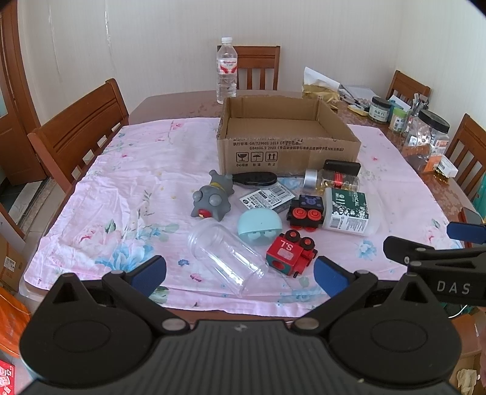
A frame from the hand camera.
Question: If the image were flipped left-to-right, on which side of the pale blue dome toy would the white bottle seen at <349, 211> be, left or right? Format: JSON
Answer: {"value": "left"}

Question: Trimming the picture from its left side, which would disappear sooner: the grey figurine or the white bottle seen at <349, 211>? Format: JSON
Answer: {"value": "the grey figurine"}

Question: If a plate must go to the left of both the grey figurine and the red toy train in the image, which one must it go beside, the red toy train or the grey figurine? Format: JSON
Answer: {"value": "the grey figurine"}

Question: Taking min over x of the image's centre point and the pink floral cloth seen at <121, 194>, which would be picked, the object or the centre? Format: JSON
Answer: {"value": "the object"}

